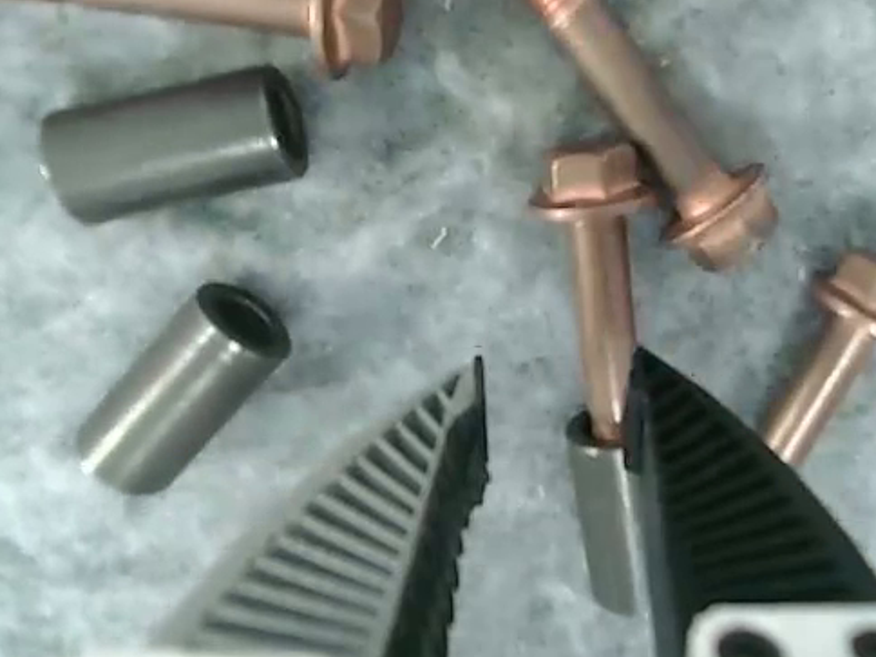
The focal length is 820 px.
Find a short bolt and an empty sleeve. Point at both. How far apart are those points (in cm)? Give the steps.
Short bolt: pixel (833, 353), depth ≈ 13.7 cm
Empty sleeve: pixel (169, 143), depth ≈ 11.8 cm
Difference in the image plane ≈ 10.7 cm
Depth difference = 13.7 - 11.8 = 1.9 cm
Distance = √(difference in the image plane² + depth difference²) = √(10.7² + 1.9²) = 10.9 cm
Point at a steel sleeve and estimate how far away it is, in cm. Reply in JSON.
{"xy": [607, 516], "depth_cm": 14.3}
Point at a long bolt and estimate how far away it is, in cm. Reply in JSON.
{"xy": [576, 28], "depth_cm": 11.8}
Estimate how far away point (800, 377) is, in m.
0.141
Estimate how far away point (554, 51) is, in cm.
12.6
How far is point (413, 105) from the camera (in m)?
0.128
